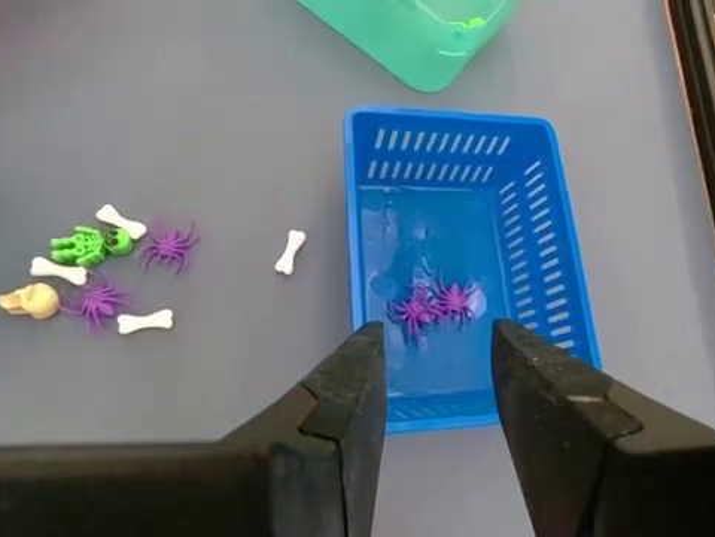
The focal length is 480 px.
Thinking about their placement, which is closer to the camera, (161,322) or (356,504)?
(356,504)

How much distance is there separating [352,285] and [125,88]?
0.614 ft

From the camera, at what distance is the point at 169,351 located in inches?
9.63

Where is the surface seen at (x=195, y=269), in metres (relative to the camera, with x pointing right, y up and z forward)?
(-0.084, 0.000, 0.259)

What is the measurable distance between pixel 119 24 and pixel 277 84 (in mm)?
99

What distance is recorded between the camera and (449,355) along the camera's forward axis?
10.28 inches

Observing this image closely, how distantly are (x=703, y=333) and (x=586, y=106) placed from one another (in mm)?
171

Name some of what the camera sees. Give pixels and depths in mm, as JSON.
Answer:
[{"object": "blue basket", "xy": [469, 269], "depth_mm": 279}]

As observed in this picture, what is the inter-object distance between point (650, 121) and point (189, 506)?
15.62 inches

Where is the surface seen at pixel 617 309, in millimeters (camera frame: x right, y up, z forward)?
(159, -25, 287)

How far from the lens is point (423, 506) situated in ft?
0.78

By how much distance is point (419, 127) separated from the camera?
0.25 meters

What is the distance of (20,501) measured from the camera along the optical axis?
0.122 ft

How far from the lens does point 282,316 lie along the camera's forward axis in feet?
0.84

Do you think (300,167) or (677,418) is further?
(300,167)

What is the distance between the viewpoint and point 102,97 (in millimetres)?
281

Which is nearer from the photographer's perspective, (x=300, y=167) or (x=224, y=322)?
(x=224, y=322)

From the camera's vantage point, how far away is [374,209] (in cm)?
28.2
